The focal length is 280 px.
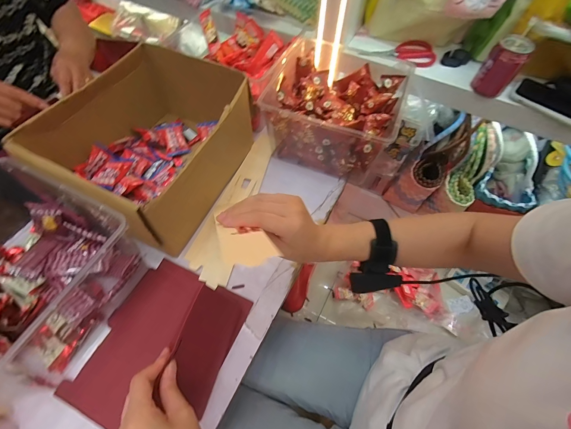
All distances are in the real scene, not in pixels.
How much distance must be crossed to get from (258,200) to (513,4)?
0.587 metres

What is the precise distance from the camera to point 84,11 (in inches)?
48.58

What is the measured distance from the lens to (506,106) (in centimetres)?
56.4

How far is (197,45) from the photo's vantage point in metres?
0.917

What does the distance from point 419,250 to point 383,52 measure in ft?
1.628

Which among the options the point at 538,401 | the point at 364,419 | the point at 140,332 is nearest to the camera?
the point at 538,401

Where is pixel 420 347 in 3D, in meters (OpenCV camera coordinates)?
(0.206, 0.202, 0.428)

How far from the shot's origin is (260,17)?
0.690 m

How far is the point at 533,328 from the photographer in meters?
0.211

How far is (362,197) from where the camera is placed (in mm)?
1008

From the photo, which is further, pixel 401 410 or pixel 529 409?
pixel 401 410

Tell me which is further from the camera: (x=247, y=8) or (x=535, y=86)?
(x=247, y=8)

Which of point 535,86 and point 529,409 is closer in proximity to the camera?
point 529,409

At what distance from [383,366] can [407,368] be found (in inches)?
1.38

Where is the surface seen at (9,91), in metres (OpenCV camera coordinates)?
(-0.501, -0.224, 0.511)

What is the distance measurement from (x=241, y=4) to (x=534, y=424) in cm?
89.9

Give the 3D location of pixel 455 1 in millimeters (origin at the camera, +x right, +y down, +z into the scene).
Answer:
(316, -394, 521)

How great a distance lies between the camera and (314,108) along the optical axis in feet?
2.040

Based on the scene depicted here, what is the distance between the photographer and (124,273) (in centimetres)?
43.6

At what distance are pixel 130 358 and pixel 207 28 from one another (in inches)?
28.78

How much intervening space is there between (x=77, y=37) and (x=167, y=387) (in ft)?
2.520

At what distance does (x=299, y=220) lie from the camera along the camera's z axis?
1.090ft

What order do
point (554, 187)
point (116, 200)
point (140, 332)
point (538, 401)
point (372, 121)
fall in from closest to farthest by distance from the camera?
point (538, 401) < point (116, 200) < point (140, 332) < point (372, 121) < point (554, 187)
